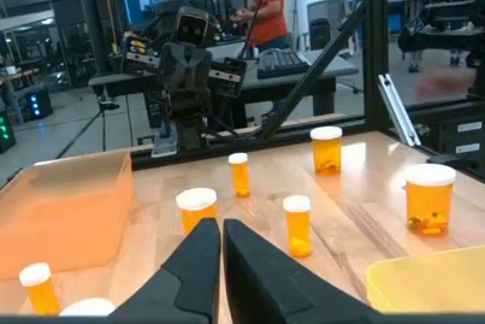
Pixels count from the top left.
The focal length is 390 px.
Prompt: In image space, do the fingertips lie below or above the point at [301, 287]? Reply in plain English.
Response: In the picture, the fingertips are above the point at [301, 287].

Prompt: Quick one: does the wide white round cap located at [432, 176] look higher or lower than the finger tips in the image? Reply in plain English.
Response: In the image, the wide white round cap located at [432, 176] appears higher than the finger tips.

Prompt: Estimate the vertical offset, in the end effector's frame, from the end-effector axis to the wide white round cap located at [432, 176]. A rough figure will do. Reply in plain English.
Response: The gripper's vertical error to the wide white round cap located at [432, 176], expressed in its own frame, is 83 mm down.

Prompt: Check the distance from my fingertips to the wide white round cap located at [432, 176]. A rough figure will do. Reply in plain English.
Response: Straight-line range from the fingertips to the wide white round cap located at [432, 176]: 364 mm.

